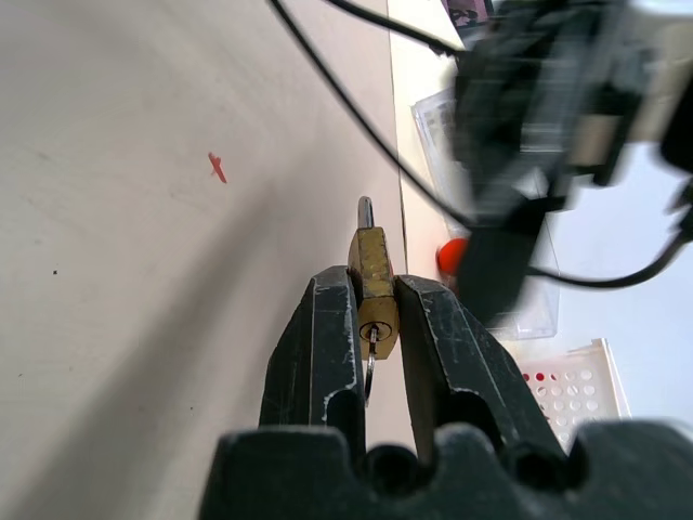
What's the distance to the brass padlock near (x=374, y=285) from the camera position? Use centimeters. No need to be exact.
9 cm
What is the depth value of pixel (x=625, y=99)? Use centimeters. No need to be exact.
13 cm
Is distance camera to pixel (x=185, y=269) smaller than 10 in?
yes
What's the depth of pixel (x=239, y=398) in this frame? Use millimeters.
185 mm
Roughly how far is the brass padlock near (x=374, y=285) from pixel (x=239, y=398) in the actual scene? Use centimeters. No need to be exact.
12 cm
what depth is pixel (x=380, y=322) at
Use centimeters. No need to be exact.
9 cm
